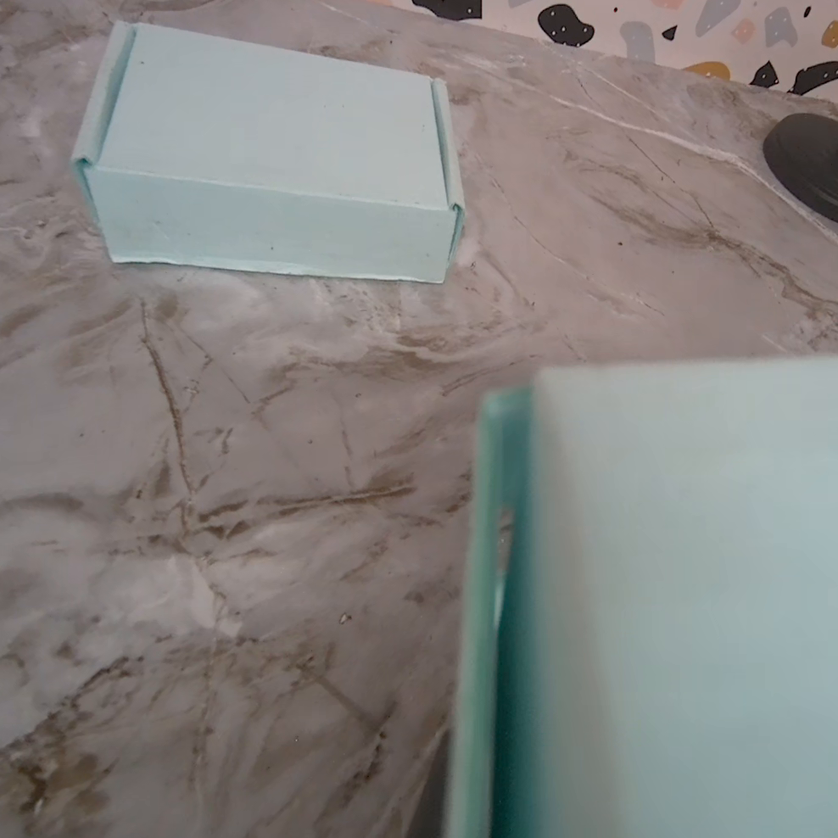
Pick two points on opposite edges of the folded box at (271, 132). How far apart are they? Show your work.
Real span ≈ 11.1 cm
Edge pixels: (262, 271), (278, 47)
Span in pixels = sqrt((278 - 262)^2 + (271 - 47)^2) = 225 px
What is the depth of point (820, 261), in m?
0.386
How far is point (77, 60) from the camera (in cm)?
30.9
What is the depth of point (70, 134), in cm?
28.2
